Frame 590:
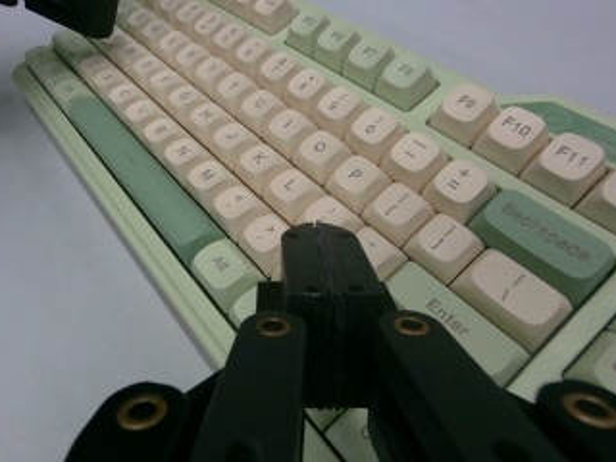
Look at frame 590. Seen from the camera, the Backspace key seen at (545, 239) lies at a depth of 12.4 cm.
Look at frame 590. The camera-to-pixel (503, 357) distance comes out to 11.2 cm.
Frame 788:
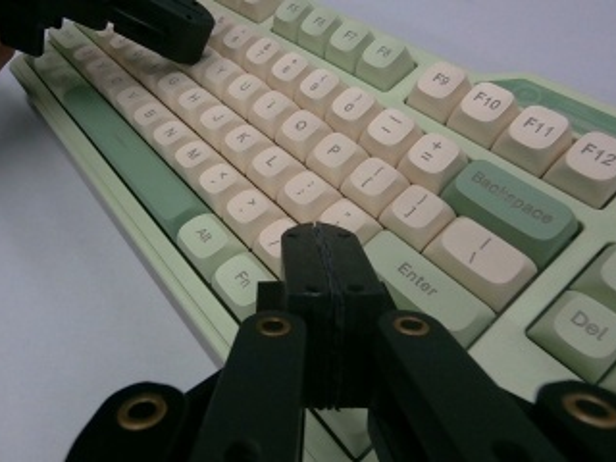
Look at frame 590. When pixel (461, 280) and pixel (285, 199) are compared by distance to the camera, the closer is pixel (461, 280).
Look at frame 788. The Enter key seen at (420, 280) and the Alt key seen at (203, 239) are 7.3 cm apart.
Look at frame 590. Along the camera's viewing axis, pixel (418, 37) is 23.6 cm out.
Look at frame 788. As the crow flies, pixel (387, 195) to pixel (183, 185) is 7.8 cm.
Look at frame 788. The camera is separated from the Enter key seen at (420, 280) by 12.4 cm.
